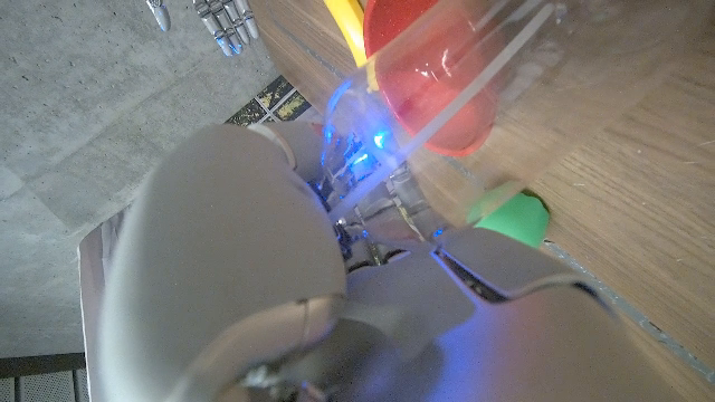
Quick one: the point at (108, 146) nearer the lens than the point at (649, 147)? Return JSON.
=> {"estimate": false}
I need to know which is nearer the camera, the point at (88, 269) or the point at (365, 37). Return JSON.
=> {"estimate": "point at (365, 37)"}
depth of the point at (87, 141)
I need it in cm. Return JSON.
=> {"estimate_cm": 74.7}
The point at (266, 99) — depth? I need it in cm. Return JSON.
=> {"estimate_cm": 94.3}
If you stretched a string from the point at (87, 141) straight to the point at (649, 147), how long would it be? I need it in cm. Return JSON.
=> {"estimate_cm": 115.4}
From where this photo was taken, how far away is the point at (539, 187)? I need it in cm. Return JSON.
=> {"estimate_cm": 26.5}
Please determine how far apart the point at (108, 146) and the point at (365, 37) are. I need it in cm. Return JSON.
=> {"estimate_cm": 93.5}
